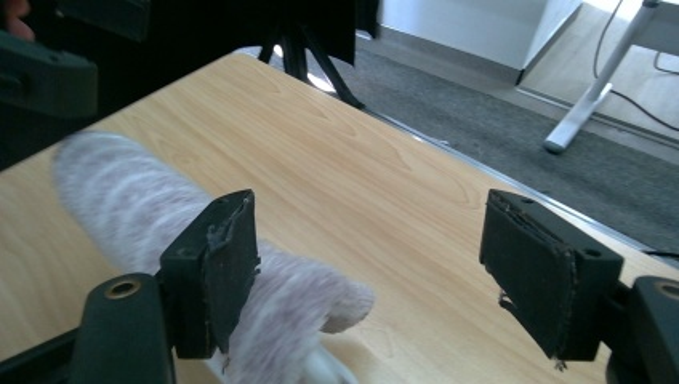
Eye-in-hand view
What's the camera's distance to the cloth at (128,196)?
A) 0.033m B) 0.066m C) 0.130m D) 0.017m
C
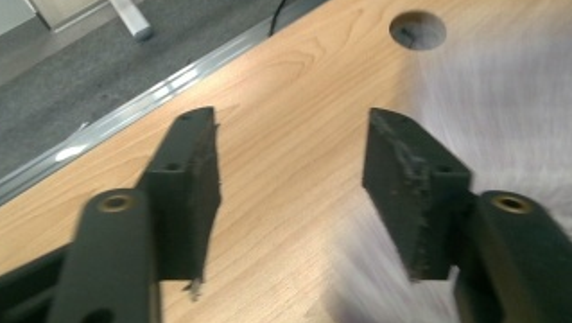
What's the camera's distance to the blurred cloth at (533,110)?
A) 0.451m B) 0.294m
B
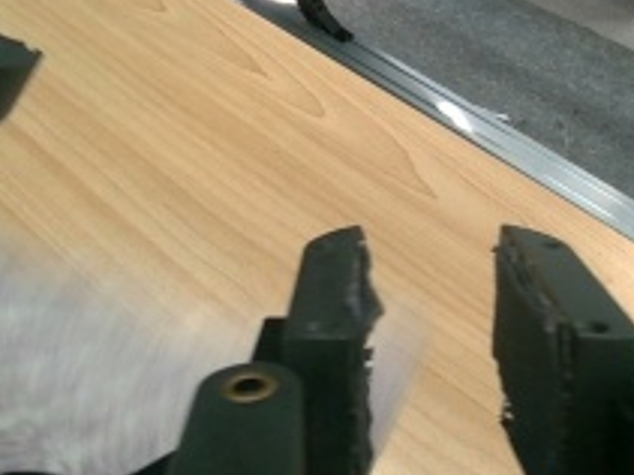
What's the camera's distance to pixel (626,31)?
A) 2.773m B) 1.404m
B
